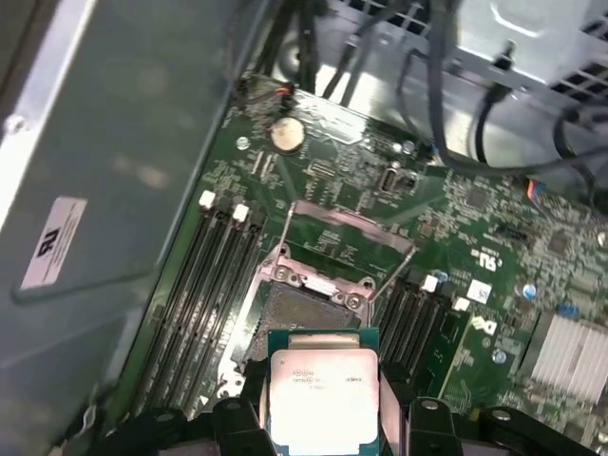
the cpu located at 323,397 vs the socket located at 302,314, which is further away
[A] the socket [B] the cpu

[A]

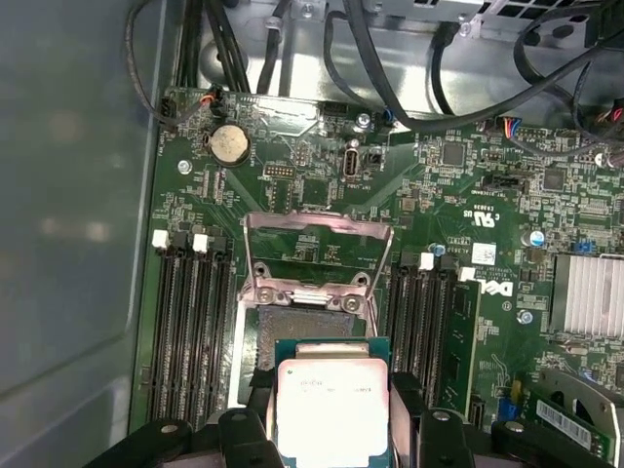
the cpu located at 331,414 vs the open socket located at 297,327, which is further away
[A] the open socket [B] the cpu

[A]

